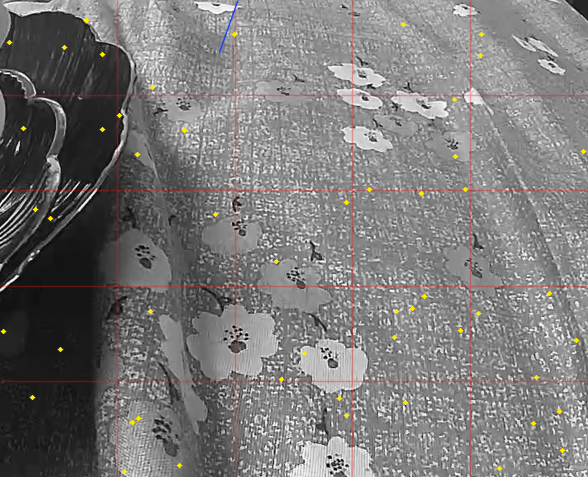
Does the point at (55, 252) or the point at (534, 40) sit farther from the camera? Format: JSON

{"estimate": "point at (534, 40)"}

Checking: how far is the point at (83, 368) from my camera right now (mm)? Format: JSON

{"estimate_mm": 122}

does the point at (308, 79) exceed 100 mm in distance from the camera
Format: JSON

{"estimate": true}

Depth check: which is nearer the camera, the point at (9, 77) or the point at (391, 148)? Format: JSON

{"estimate": "point at (9, 77)"}

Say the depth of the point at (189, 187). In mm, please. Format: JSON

{"estimate_mm": 177}

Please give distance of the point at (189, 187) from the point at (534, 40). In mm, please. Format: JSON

{"estimate_mm": 317}

